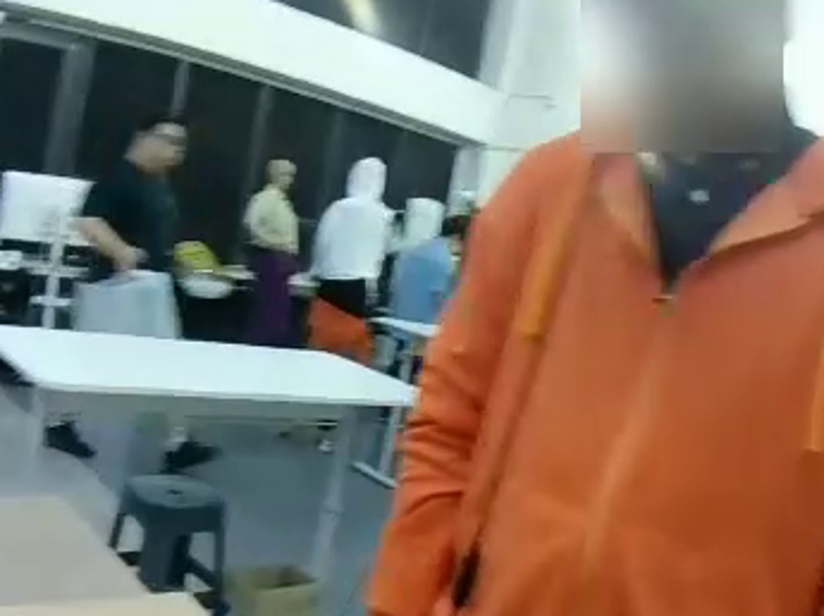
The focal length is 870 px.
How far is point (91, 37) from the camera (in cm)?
458.3
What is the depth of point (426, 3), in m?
5.240
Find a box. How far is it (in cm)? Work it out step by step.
Pixel: (275, 598)
Edges: (237, 611), (314, 611)
Size in pixels = 314 - 237 = 77 px
Physical size ~ 22.5 cm
Depth = focal length * physical size / size in pixels = 870 * 22.5 / 77 = 254.2 cm
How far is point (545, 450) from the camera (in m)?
0.586
